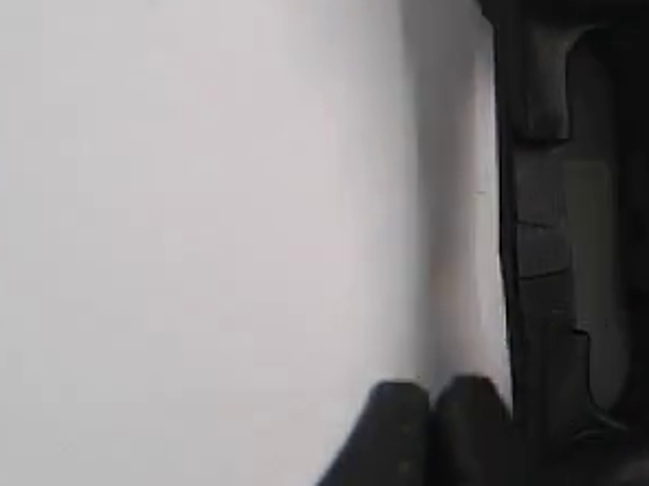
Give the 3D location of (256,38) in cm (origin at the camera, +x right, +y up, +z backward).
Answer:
(-1.8, 5.4, -28.8)

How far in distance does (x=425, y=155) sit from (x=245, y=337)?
0.069m

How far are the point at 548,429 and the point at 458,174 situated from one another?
7.7cm

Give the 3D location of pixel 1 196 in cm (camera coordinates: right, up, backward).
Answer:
(-7.9, 1.1, -27.5)

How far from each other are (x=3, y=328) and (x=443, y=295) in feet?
0.368

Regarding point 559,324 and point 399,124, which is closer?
point 559,324

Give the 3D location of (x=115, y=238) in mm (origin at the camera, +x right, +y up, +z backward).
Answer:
(-52, 1, -280)

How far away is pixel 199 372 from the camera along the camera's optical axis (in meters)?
0.282

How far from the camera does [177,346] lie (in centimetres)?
28.1

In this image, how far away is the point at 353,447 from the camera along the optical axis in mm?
100

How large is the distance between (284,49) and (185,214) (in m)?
0.051

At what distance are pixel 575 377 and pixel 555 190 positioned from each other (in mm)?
47

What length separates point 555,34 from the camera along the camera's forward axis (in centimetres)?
26.3

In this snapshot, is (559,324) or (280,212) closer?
(559,324)

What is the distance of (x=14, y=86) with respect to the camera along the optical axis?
27.6 centimetres

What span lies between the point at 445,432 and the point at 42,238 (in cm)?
19.3

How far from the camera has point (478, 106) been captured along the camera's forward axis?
30.0 centimetres

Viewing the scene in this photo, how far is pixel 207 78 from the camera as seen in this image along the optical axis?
0.286 m

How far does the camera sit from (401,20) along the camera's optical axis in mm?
296

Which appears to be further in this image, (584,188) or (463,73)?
(463,73)

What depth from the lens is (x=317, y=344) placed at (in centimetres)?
28.8
